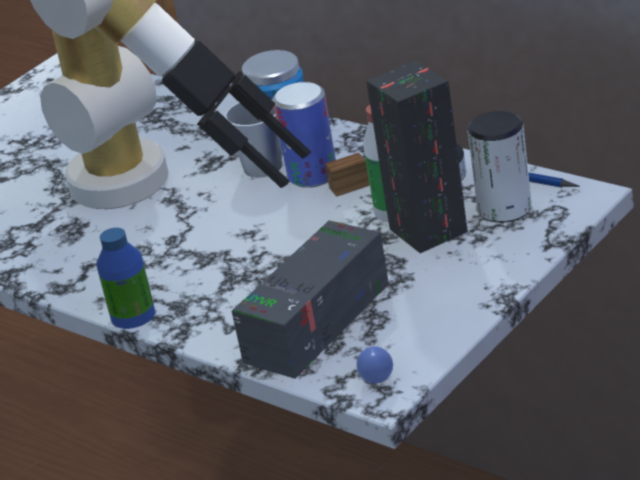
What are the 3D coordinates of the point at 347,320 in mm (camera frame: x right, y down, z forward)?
(31, 91, 2035)

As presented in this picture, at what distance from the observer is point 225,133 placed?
2067 mm

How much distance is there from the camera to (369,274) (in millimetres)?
2055

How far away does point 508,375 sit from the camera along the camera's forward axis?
292.9 centimetres

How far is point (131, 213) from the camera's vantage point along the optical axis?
2321 mm

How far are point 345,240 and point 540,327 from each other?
33.25 inches

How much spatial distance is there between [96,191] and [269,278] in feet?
1.321

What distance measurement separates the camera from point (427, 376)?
1939mm

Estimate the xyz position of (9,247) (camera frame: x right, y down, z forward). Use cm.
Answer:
(-39.6, 1.0, 229.6)

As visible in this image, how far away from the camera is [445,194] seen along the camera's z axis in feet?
6.956

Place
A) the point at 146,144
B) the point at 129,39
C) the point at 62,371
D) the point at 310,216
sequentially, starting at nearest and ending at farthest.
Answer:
the point at 129,39, the point at 310,216, the point at 146,144, the point at 62,371

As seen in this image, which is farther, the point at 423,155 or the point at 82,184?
the point at 82,184

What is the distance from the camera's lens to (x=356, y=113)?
282.6 cm

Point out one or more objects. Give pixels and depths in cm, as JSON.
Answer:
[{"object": "ball", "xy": [374, 365], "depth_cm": 191.7}]

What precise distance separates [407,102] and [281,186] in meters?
0.185

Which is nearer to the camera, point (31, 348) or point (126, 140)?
point (126, 140)

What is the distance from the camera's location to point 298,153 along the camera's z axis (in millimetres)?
2133

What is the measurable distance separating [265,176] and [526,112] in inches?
18.19
